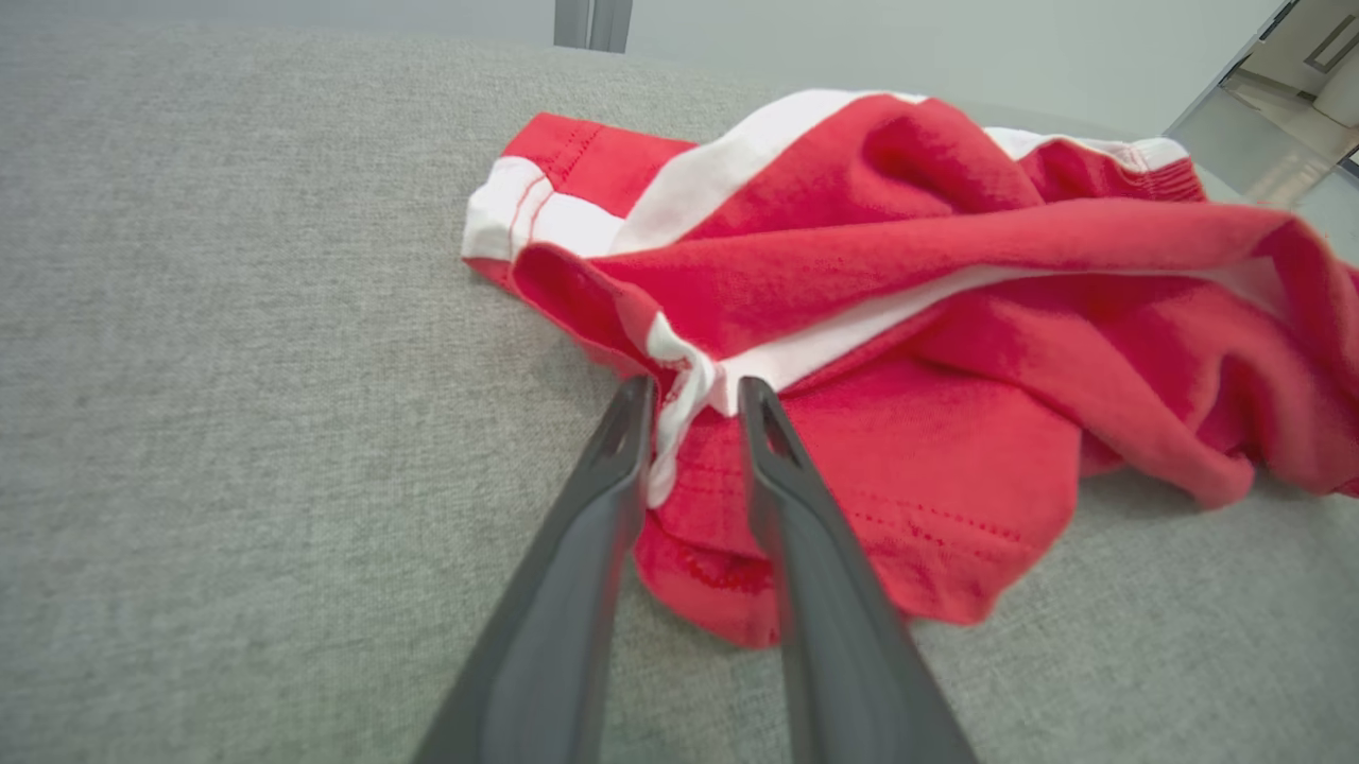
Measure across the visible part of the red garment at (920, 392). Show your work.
True size ≈ 11.0 cm
Edges: (894, 94), (941, 619)
Size in pixels = √((941 - 894)² + (619 - 94)²) = 527 px
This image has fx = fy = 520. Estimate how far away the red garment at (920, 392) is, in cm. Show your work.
Depth = focal length · true size / size in pixels = 520 · 11.0 / 527 = 10.9 cm
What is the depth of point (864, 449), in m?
0.10
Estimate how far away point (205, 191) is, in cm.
13.4
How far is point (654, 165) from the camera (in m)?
0.16
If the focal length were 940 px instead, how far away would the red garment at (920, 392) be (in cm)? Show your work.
Depth = focal length · true size / size in pixels = 940 · 11.0 / 527 = 19.6 cm
